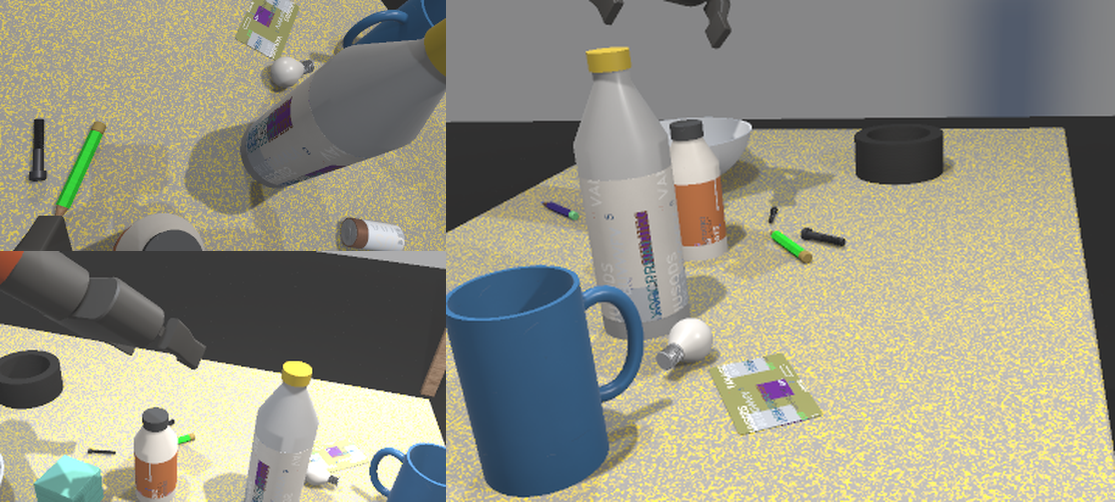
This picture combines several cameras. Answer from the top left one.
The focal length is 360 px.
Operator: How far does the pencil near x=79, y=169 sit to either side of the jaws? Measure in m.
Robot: Left: 0.120m
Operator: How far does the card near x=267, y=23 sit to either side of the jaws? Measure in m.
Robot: Right: 0.043m
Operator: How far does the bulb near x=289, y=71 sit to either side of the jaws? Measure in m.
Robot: Right: 0.058m
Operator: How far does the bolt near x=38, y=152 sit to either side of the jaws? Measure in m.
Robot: Left: 0.150m
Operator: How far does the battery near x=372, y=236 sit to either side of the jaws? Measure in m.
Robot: Right: 0.125m
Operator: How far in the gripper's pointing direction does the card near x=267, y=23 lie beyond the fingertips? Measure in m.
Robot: 0.331m
